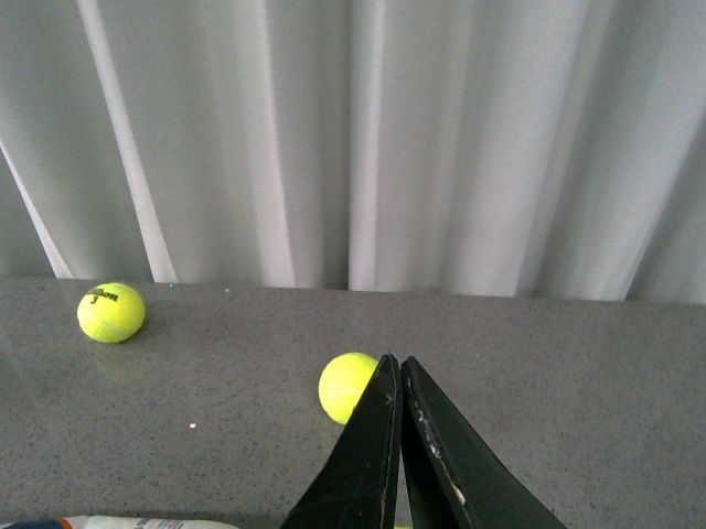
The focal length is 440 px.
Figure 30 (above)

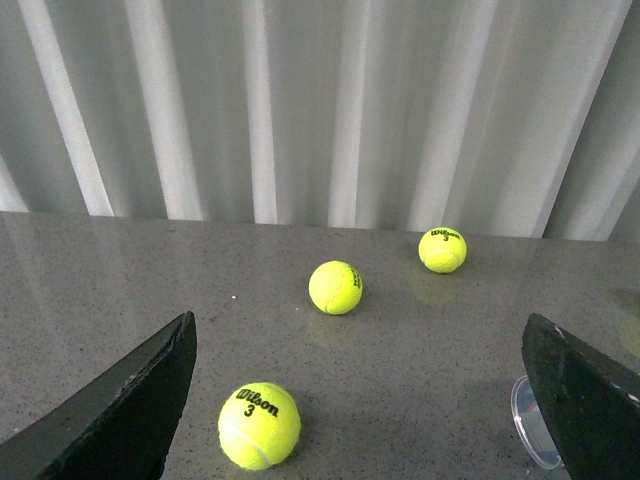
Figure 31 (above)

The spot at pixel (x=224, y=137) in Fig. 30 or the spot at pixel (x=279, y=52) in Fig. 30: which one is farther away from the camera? The spot at pixel (x=224, y=137) in Fig. 30.
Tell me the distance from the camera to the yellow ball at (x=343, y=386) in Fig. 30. About 39.0 centimetres.
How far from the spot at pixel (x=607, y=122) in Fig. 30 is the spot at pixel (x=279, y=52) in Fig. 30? About 38.5 centimetres.
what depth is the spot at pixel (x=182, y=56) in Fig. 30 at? About 47.8 centimetres.
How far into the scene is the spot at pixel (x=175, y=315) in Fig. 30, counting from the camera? About 56.3 centimetres.
